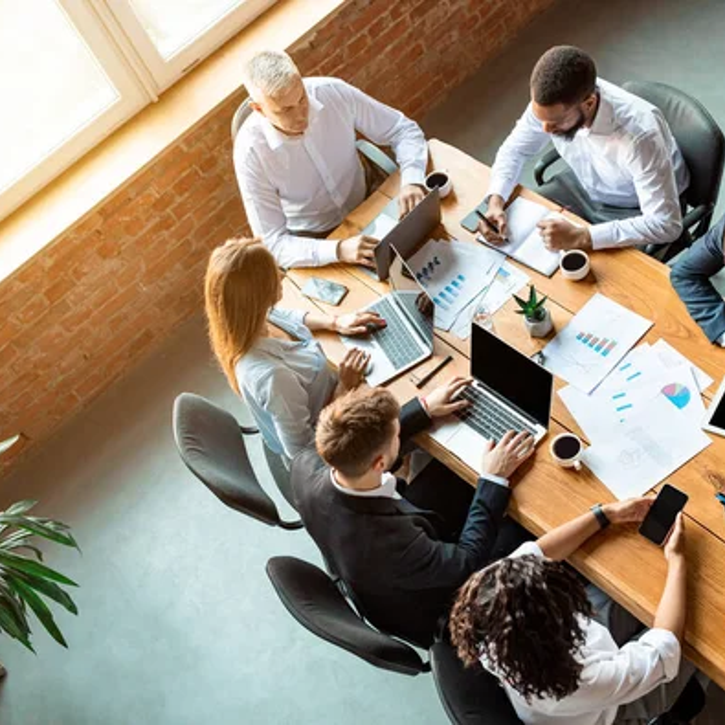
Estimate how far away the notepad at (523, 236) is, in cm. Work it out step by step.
Opposite edges: (478, 237), (552, 276)
True size across the view ≈ 28.1 cm
Size in the image = √((552 − 478)² + (276 − 237)²) = 84 px
Focal length ≈ 990 px
Depth = focal length × true size ÷ size in the image = 990 × 28.1 ÷ 84 = 331.2 cm
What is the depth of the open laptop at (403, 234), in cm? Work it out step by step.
Opposite edges: (440, 204), (374, 269)
True size across the view ≈ 30.8 cm
Size in the image = √((440 − 374)² + (269 − 204)²) = 93 px
Depth = focal length × true size ÷ size in the image = 990 × 30.8 ÷ 93 = 327.9 cm
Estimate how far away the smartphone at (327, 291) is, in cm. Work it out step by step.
Opposite edges: (301, 284), (344, 298)
True size across the view ≈ 15.6 cm
Size in the image = √((344 − 301)² + (298 − 284)²) = 45 px
Depth = focal length × true size ÷ size in the image = 990 × 15.6 ÷ 45 = 343.2 cm
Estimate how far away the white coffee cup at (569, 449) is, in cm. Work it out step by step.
Opposite edges: (567, 432), (567, 469)
True size across the view ≈ 10.3 cm
Size in the image = 469 − 432 = 37 px
Depth = focal length × true size ÷ size in the image = 990 × 10.3 ÷ 37 = 275.6 cm
